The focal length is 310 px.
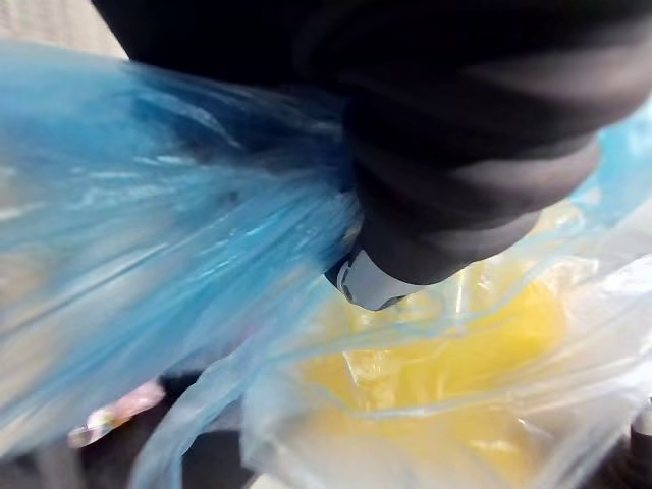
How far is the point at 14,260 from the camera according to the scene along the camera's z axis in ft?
0.293

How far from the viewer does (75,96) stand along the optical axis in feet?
0.290

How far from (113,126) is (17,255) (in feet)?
0.156

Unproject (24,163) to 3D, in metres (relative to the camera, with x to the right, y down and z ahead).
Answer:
(-0.120, -0.035, 0.118)

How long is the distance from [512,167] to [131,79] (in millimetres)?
90

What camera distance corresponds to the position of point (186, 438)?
0.158m

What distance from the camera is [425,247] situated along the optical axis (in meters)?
0.066

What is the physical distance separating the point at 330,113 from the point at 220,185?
3.9cm

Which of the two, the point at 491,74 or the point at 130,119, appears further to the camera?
the point at 130,119

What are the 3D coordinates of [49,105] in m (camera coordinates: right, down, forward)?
(-0.083, -0.043, 0.088)

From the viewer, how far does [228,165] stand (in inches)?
3.52

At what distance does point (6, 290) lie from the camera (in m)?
0.086

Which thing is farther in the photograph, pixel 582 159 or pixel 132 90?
pixel 132 90

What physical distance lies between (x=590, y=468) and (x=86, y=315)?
268mm

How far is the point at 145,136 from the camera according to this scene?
0.281 feet

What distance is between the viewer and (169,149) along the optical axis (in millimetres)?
87

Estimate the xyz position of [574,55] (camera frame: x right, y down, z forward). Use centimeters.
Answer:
(2.7, -2.3, 3.4)

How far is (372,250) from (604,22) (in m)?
0.053

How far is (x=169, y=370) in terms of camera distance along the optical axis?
0.122 m

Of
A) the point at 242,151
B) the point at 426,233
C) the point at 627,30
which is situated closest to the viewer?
the point at 627,30

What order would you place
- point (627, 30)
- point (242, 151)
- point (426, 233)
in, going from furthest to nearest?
1. point (242, 151)
2. point (426, 233)
3. point (627, 30)

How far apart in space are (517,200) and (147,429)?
189mm

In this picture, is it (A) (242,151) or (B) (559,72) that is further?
(A) (242,151)
